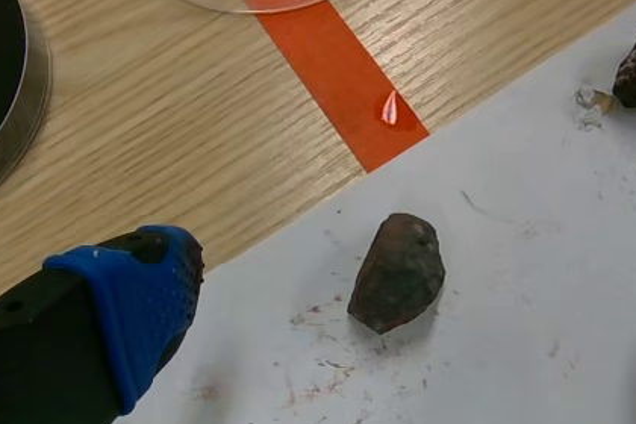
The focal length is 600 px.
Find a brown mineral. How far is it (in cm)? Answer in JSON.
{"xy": [402, 273], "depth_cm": 12.8}
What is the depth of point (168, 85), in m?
0.164
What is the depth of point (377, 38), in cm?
16.6
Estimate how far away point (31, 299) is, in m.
0.076
